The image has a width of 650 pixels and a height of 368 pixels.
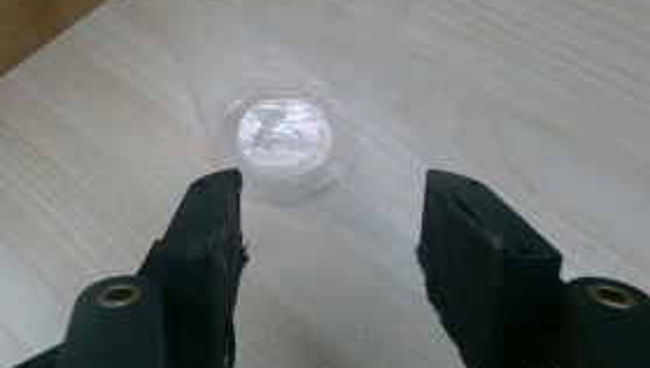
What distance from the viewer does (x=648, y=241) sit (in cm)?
16.4

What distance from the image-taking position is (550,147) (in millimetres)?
178

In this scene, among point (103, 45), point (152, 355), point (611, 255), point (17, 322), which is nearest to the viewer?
point (152, 355)

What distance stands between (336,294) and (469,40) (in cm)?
11.4

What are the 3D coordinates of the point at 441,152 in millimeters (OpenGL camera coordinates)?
(39, 11, -174)

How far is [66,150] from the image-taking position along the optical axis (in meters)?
0.165

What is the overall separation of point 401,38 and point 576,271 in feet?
0.336

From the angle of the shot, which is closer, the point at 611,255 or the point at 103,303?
the point at 103,303

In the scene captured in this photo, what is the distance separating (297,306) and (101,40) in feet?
0.417

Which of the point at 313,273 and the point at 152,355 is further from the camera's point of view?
the point at 313,273

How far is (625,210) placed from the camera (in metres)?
0.169

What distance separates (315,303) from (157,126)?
0.081 m

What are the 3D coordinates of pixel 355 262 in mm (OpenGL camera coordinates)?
(9, -23, -154)

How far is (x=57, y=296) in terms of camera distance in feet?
0.466

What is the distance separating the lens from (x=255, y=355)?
0.456 ft

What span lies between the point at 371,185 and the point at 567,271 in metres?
0.063

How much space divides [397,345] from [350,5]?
3.66 inches

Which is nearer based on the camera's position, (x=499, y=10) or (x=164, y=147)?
(x=164, y=147)

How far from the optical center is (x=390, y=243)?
15.7 centimetres

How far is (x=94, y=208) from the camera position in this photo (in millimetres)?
156

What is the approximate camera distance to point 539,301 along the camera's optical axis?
7.4 centimetres

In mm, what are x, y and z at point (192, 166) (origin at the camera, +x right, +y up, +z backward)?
(-44, 6, -165)

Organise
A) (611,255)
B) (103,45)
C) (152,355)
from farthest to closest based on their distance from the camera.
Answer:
(103,45), (611,255), (152,355)
